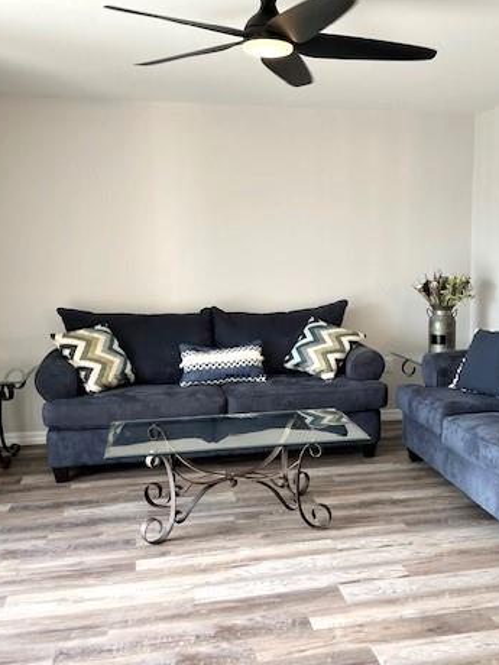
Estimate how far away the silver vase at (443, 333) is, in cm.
479.3
